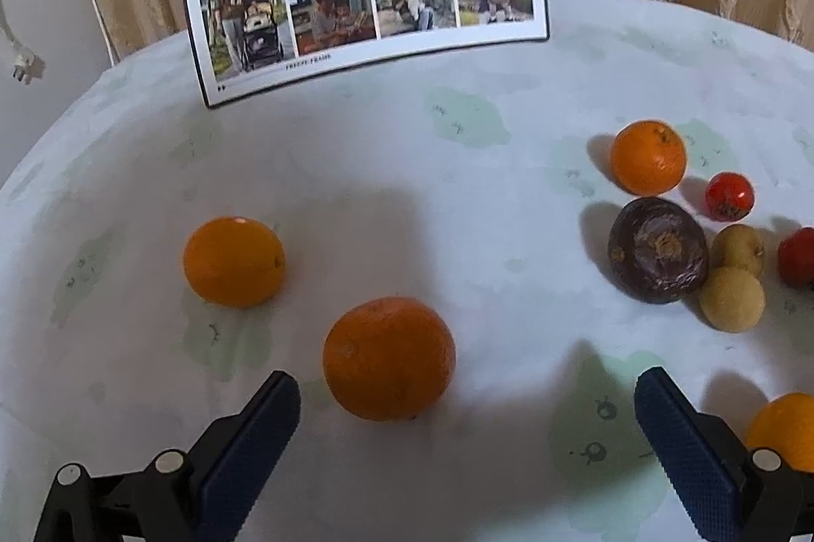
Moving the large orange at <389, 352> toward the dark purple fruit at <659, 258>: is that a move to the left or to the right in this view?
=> right
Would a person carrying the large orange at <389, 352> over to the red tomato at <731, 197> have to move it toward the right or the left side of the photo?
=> right
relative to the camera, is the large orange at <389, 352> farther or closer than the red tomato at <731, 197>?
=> closer
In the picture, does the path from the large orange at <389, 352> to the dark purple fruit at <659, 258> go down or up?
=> up
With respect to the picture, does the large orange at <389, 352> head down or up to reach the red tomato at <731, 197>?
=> up
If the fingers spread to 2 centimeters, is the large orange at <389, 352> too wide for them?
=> Yep
